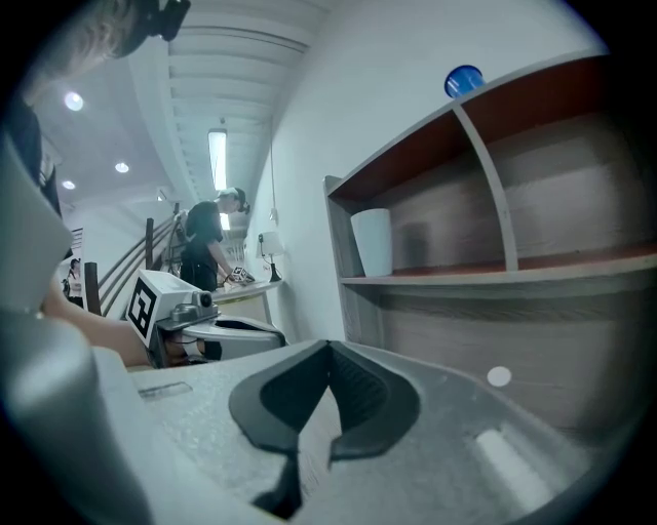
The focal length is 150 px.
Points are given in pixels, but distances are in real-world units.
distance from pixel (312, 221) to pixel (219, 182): 212.0 centimetres
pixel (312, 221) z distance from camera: 76.8 centimetres
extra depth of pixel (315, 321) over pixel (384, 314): 45.2 centimetres
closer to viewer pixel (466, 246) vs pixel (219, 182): pixel (466, 246)
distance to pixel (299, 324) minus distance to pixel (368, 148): 68.8 centimetres
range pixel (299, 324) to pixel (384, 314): 84.5 centimetres
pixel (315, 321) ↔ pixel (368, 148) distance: 85.4 centimetres
